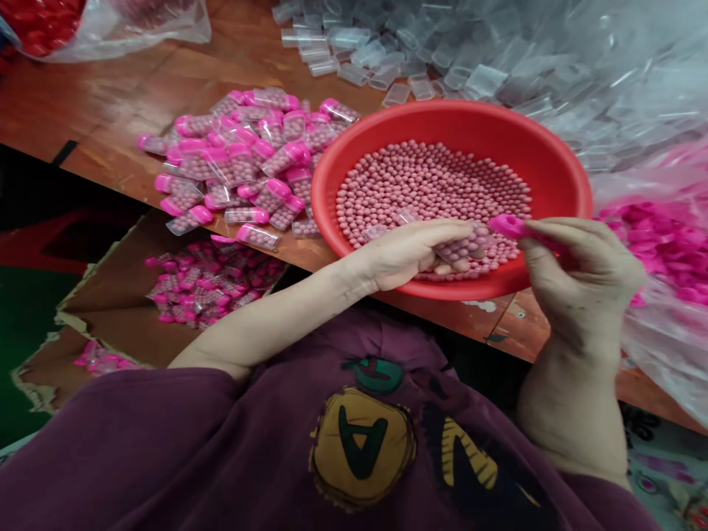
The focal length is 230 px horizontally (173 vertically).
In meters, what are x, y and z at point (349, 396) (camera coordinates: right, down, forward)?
(-0.003, 0.151, 0.206)

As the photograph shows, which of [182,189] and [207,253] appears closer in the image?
[182,189]

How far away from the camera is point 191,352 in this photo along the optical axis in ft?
0.828

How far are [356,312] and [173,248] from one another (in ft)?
2.057

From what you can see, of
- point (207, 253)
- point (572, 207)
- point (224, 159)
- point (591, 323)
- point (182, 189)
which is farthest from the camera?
point (207, 253)

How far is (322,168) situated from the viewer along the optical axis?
0.915 ft

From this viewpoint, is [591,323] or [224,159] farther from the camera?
[224,159]

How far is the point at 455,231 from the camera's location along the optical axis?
210 millimetres

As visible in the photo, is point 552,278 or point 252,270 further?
point 252,270

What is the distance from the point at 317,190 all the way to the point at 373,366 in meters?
0.277

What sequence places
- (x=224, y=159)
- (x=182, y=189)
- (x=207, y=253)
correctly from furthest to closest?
1. (x=207, y=253)
2. (x=182, y=189)
3. (x=224, y=159)

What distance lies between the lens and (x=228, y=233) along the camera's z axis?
0.386 m

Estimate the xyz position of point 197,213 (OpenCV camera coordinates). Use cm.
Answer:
(-25.2, -11.1, 37.1)

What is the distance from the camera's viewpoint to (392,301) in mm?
384

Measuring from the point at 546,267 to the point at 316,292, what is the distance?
204 millimetres

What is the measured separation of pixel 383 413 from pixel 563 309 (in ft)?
0.620

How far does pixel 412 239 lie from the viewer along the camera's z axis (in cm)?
19.7

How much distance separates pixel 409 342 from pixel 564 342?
0.189 meters

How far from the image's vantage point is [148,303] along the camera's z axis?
2.280ft

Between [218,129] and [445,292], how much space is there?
454mm

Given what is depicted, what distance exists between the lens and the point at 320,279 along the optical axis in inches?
8.69

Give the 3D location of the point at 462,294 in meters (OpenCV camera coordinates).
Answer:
(0.120, 0.042, 0.258)

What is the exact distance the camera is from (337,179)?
0.315 metres
